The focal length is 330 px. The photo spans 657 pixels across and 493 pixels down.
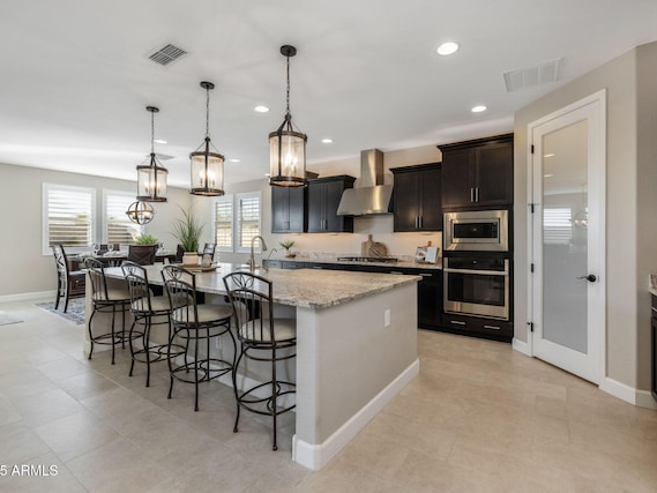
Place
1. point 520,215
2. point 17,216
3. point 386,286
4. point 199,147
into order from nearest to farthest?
point 386,286 → point 520,215 → point 199,147 → point 17,216

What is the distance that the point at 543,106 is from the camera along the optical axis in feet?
11.0

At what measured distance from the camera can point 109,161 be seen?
6.37m

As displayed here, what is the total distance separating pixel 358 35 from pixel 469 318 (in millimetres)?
3465

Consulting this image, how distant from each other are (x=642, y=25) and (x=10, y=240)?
962cm

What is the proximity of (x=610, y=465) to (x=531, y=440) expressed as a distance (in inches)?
15.5

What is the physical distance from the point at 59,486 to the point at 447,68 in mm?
3877

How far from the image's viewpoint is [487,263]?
406 centimetres

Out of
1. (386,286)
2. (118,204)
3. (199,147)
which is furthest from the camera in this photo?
(118,204)

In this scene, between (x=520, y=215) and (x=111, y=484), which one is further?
(x=520, y=215)

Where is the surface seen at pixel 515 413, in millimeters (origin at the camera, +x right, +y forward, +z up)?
(1391, 2369, -1241)

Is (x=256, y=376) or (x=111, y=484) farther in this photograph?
(x=256, y=376)

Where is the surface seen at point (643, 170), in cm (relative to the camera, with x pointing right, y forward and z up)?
(244, 242, 59)

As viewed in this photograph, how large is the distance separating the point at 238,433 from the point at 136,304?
1631 mm

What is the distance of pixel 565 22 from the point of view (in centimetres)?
220

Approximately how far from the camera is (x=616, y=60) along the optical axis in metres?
2.57

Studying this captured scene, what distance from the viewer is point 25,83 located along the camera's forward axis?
10.8 ft

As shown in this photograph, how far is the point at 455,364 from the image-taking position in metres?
3.34

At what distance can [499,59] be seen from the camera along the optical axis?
2.69m

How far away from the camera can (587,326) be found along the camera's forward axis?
284 centimetres

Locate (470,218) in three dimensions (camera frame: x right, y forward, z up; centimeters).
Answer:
(186, 419, 36)

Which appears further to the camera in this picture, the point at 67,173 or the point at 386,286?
the point at 67,173

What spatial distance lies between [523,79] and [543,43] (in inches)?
21.8
